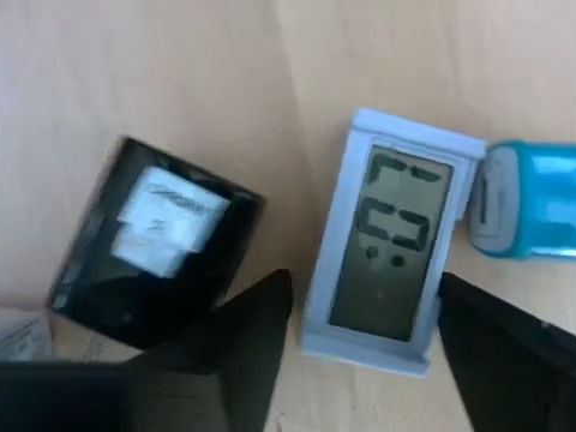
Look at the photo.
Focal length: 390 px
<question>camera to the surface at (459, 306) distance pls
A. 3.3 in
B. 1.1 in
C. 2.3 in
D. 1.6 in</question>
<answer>A. 3.3 in</answer>
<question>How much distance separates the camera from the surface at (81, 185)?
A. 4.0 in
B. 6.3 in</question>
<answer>A. 4.0 in</answer>
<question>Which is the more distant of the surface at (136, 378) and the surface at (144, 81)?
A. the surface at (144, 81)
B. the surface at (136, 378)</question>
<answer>A. the surface at (144, 81)</answer>
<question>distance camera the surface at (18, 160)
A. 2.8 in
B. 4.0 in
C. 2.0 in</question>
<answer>B. 4.0 in</answer>
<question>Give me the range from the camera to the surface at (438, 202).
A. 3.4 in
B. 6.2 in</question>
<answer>A. 3.4 in</answer>
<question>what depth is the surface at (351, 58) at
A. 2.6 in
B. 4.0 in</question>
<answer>B. 4.0 in</answer>
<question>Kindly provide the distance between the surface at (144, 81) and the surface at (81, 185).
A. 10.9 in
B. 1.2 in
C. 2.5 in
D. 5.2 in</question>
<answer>B. 1.2 in</answer>
